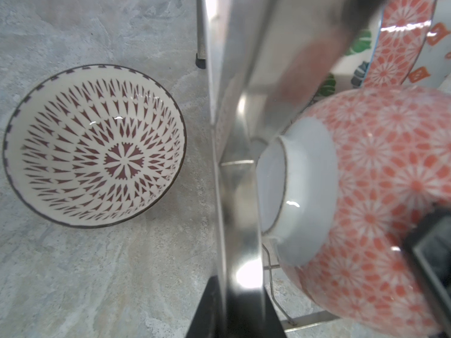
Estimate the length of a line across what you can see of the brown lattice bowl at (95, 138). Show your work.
Real size ~ 11.4 cm
Opposite edges: (94, 65), (94, 227)
Size in the image = 227 - 65 = 162 px
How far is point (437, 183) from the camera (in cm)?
6.1
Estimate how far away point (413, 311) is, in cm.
6.3
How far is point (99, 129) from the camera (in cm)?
18.2
